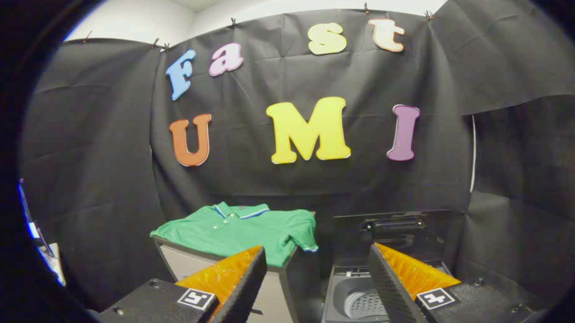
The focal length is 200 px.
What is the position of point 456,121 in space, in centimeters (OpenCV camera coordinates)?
(76.4, -23.1, 66.6)

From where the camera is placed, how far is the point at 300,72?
0.866 metres

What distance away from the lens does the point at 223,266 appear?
0.109 metres

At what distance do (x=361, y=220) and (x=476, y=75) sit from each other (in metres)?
0.835

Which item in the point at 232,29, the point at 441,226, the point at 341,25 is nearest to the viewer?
the point at 441,226

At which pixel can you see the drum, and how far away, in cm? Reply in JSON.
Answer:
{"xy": [366, 305], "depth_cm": 43.4}

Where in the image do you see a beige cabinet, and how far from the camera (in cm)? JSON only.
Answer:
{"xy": [274, 317], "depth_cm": 32.6}

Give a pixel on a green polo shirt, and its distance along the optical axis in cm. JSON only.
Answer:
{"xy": [240, 230], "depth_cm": 44.7}

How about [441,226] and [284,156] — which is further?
[284,156]

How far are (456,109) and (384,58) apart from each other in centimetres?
45.0

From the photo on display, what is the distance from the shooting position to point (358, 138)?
2.766 feet

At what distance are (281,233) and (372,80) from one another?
81.7 centimetres

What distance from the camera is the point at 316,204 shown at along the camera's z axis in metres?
0.944

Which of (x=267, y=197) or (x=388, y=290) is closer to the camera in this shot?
(x=388, y=290)

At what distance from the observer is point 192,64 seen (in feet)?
3.360

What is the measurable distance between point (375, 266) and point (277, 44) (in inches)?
43.58

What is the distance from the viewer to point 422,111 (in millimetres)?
755

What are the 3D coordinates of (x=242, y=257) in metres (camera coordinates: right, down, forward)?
(-0.035, 0.076, 0.125)

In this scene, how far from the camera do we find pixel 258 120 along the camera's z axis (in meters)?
0.925

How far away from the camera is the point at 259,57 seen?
902 mm
